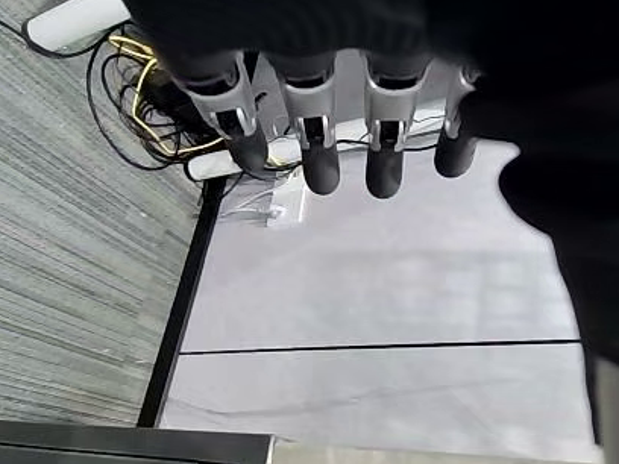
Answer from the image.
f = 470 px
**How much farther off is the spot at (5, 2) than the spot at (329, 155)?**
around 58.3cm

